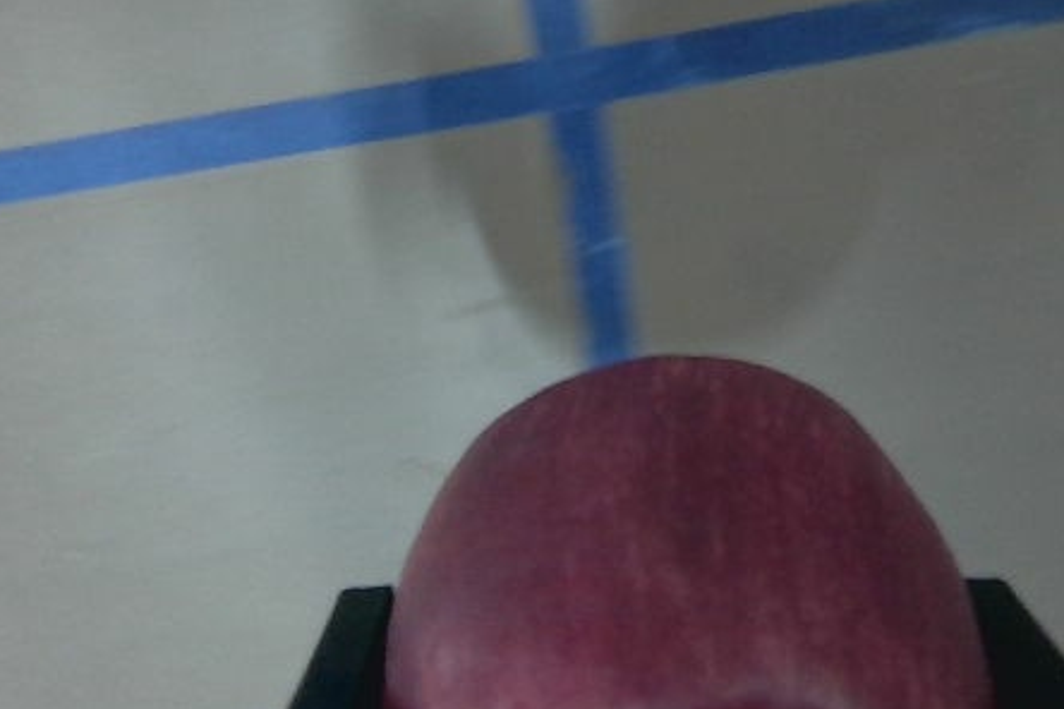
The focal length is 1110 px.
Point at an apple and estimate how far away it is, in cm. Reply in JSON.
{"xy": [679, 588], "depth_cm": 12.6}
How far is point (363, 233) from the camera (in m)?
0.205
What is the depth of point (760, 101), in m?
0.195
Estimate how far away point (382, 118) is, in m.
0.196
